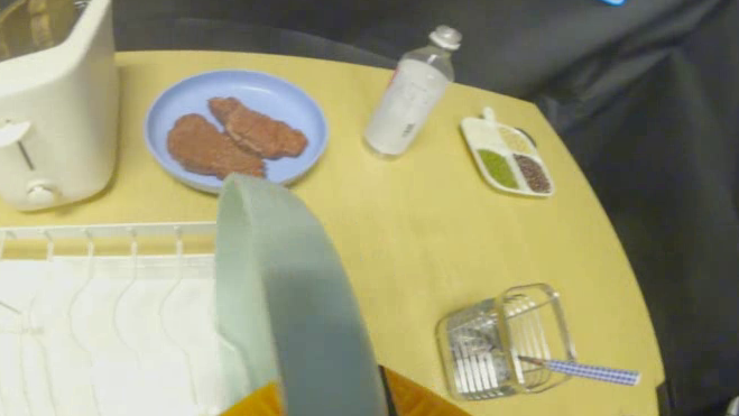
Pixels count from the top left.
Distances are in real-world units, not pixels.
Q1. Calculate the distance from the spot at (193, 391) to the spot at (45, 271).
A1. 17.6 centimeters

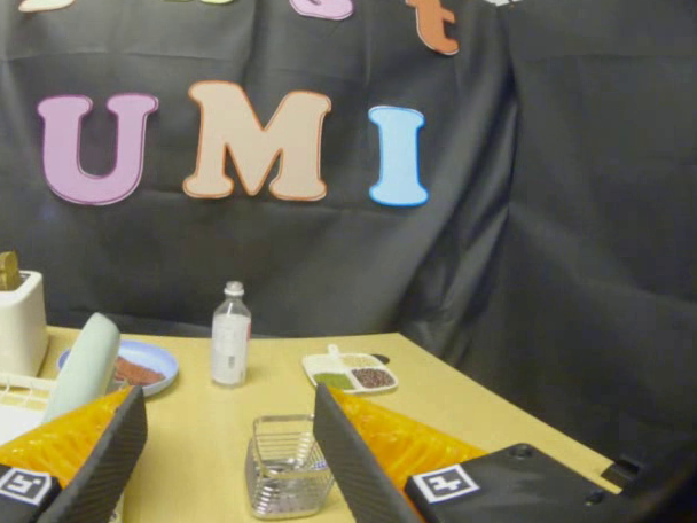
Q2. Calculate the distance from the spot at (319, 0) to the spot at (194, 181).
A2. 73.6 centimeters

